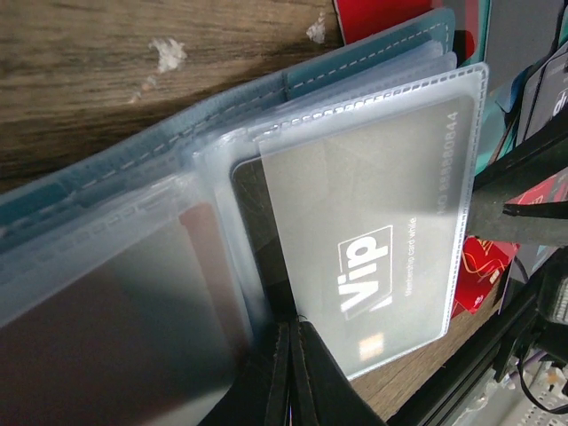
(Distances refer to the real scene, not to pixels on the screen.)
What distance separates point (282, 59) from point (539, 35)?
5.03 inches

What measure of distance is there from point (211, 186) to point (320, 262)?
1.34 inches

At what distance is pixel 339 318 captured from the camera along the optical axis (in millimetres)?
97

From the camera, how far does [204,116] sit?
0.060 m

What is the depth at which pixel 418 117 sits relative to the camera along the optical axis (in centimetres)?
7.2

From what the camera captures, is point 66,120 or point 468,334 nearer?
point 66,120

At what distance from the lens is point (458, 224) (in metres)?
0.093

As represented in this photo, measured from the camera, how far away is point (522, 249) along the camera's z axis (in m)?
0.246

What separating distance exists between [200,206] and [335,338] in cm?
6.2

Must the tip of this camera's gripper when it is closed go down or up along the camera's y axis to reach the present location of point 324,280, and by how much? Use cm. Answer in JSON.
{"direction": "up", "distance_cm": 1.9}

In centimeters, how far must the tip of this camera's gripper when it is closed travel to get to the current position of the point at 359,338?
2.4

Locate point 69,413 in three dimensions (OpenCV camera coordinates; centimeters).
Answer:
(-3.9, 3.5, 6.1)

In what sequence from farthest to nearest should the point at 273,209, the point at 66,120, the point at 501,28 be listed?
the point at 501,28 → the point at 273,209 → the point at 66,120

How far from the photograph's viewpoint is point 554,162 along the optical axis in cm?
9.8

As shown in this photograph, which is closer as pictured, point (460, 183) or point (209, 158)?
point (209, 158)

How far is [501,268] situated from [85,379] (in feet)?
0.749

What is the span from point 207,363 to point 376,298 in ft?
0.162

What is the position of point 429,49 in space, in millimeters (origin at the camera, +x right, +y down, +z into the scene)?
(35, -41, 85)

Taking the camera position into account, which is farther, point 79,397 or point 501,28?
point 501,28

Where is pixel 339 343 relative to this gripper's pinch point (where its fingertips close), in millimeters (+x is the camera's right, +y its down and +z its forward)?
(15, 3, 8)

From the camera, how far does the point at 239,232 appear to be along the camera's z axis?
0.231 ft

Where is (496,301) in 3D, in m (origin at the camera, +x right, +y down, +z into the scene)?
(0.167, 0.068, 0.274)

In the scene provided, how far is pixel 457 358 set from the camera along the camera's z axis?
11.19 inches

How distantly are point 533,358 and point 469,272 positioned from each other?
0.337m

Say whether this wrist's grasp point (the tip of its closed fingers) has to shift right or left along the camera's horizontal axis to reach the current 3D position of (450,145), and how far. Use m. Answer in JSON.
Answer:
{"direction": "right", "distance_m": 0.036}

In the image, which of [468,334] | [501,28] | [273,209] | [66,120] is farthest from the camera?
[468,334]

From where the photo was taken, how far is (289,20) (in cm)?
6.8
